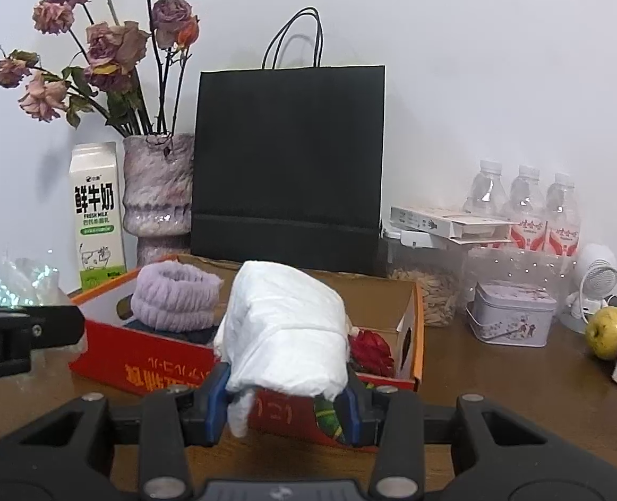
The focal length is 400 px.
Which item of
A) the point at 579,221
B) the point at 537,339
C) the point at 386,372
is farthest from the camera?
the point at 579,221

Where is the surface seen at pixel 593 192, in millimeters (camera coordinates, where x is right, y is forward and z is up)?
(453, 502, 99)

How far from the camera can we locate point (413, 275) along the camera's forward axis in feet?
1.614

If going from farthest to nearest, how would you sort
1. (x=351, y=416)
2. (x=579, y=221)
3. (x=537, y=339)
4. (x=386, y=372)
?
(x=579, y=221)
(x=537, y=339)
(x=386, y=372)
(x=351, y=416)

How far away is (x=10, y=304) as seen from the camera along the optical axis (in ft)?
0.458

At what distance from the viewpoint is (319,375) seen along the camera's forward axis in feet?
0.333

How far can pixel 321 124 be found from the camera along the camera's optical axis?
0.465 m

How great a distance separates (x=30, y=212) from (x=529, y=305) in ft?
3.156

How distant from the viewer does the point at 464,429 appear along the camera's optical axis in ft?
0.249

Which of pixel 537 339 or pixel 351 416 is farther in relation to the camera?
pixel 537 339

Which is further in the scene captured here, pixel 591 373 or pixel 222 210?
pixel 222 210

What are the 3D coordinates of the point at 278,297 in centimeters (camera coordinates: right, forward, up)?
(-1.0, 13.1, -1.6)

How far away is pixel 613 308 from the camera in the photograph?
39.4 centimetres

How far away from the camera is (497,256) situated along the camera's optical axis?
512 millimetres

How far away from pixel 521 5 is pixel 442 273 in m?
0.447

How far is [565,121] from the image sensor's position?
491 millimetres

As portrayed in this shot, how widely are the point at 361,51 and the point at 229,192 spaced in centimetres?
29.2

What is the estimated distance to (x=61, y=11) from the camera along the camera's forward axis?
0.415 metres

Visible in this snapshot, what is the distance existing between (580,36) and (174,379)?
726 millimetres

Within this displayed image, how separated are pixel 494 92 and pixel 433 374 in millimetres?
415

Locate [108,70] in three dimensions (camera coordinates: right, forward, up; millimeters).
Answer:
(-241, 405, 227)

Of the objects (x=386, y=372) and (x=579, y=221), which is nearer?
(x=386, y=372)

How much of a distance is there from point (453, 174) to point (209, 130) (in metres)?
0.353
